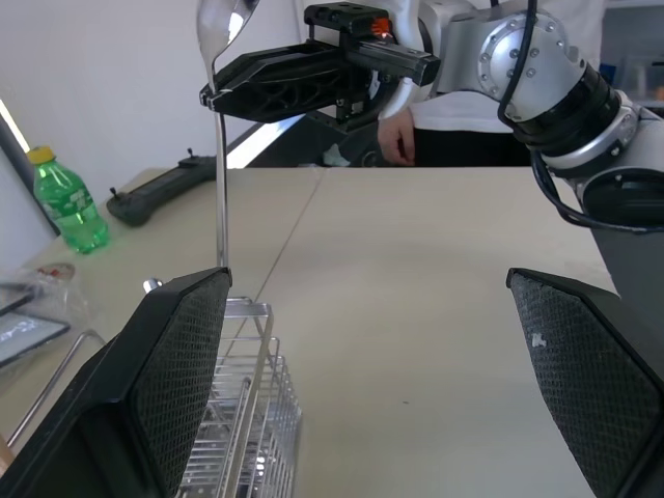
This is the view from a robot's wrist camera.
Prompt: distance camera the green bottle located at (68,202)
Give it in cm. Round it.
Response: approx. 57 cm

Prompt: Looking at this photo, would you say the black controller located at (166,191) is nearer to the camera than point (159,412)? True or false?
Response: false

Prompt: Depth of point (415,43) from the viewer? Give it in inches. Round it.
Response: approx. 9 in

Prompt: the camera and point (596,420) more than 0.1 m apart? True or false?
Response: false

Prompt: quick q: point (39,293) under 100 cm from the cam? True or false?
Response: true

